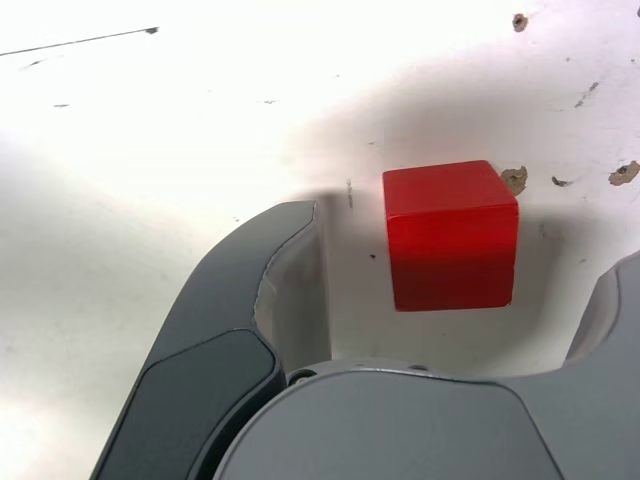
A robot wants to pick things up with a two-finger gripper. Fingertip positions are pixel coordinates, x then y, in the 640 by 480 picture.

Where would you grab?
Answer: [[358, 229], [522, 213]]

